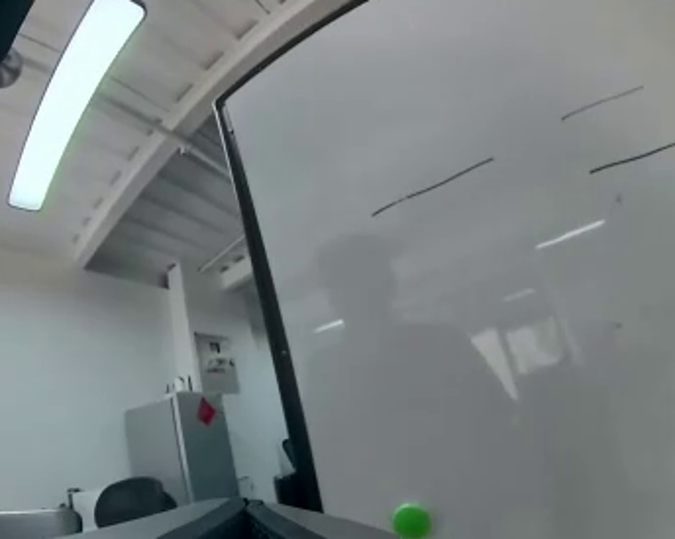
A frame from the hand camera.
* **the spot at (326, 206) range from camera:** 0.371 metres
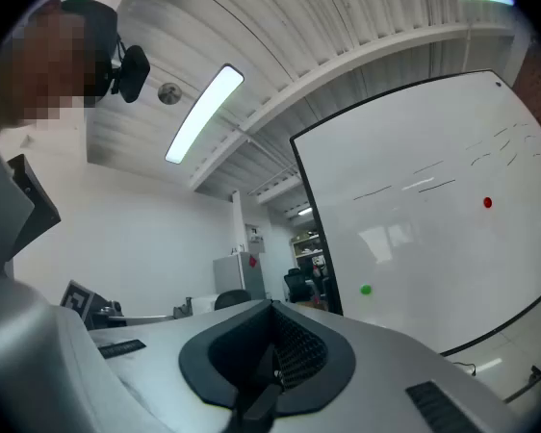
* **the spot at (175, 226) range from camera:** 2.349 metres
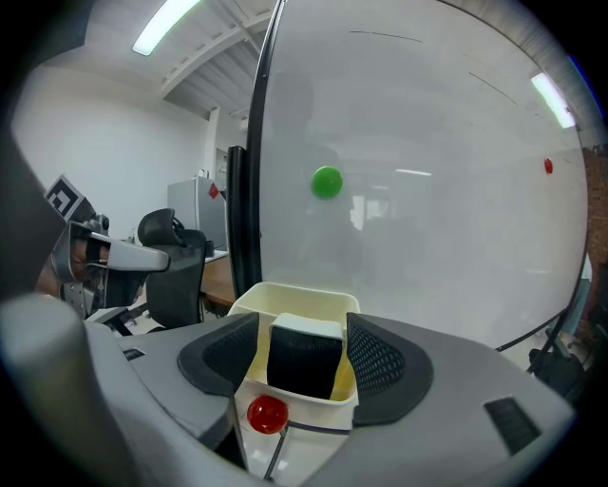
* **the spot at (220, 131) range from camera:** 2.162 metres
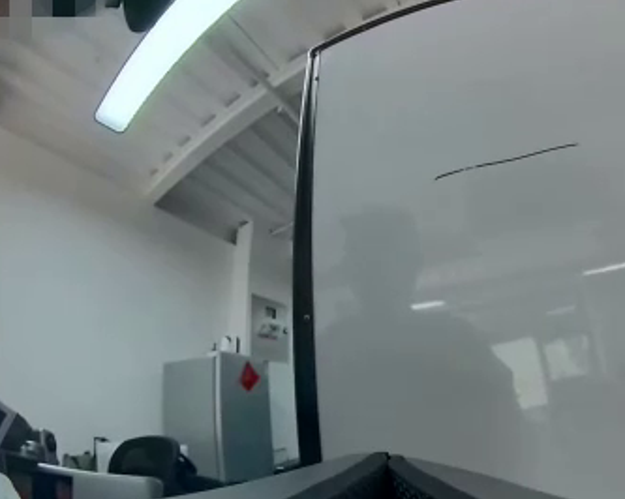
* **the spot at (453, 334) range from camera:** 0.182 metres
